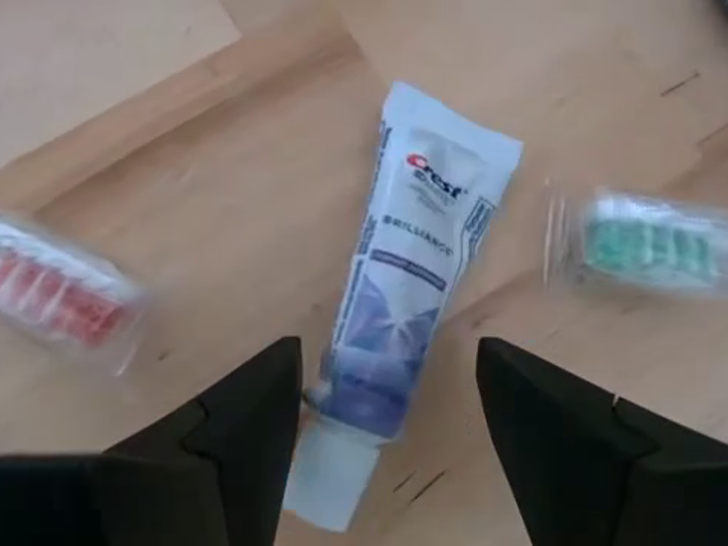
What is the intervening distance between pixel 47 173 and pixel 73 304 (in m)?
0.04

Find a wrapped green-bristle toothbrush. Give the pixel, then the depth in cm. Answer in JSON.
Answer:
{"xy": [672, 249], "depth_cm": 11.7}

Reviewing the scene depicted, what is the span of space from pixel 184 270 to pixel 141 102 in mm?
46

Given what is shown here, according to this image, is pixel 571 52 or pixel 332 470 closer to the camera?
pixel 332 470

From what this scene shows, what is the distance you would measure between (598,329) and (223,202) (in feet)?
0.33

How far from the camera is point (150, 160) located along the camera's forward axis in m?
0.12

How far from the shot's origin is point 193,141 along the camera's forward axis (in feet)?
0.41

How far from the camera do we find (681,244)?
0.385 ft

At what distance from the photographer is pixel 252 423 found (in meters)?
0.07

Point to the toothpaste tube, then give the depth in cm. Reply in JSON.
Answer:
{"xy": [399, 249], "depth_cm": 10.8}

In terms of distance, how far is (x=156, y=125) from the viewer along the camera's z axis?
126mm

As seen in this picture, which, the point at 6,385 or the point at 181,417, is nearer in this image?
the point at 181,417

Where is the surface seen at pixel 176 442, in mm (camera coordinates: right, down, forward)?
(-24, 22, 62)

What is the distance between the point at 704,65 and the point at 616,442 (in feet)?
0.42

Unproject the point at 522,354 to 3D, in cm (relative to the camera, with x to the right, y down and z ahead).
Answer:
(3.0, 1.6, 9.5)

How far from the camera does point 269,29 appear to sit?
132 mm

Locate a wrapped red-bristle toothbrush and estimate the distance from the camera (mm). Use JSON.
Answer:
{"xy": [18, 281], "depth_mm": 105}

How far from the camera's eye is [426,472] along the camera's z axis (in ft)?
0.39

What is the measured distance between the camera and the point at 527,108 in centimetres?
13.5

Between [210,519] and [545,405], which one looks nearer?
[210,519]
